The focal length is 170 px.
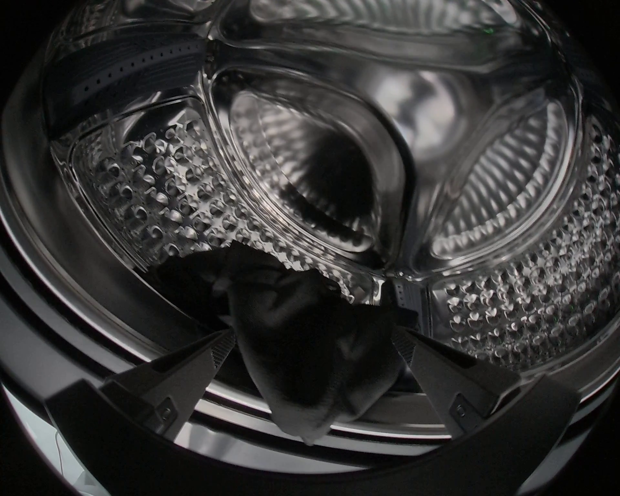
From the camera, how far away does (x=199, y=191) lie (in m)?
0.180

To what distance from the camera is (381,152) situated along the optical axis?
13.5cm

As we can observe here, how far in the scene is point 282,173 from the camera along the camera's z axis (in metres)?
0.221

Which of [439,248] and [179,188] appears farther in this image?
[439,248]

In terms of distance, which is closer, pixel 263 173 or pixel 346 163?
pixel 346 163

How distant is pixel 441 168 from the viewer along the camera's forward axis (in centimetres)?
11.9

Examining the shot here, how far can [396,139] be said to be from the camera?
0.390 ft

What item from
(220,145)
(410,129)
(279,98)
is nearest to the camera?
(410,129)

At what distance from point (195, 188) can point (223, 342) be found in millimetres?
181

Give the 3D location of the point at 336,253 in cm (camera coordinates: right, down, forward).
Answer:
(4.8, 1.0, 29.1)

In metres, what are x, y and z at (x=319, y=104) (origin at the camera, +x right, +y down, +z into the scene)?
(0.010, -0.136, 0.129)

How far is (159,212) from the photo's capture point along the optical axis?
0.142m

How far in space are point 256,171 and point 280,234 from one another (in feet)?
0.343

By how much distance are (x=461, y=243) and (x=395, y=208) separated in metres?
0.126

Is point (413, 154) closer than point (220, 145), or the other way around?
point (413, 154)

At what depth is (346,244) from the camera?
27.6cm

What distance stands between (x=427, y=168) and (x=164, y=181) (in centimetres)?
27.0

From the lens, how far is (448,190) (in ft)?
0.441

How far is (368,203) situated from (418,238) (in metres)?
0.083

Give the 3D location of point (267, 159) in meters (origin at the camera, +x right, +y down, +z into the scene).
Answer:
(-0.057, -0.120, 0.209)

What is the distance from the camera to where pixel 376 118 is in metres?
0.114

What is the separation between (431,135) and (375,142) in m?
0.050

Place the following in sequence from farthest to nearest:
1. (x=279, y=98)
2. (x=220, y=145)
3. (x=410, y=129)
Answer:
1. (x=220, y=145)
2. (x=279, y=98)
3. (x=410, y=129)
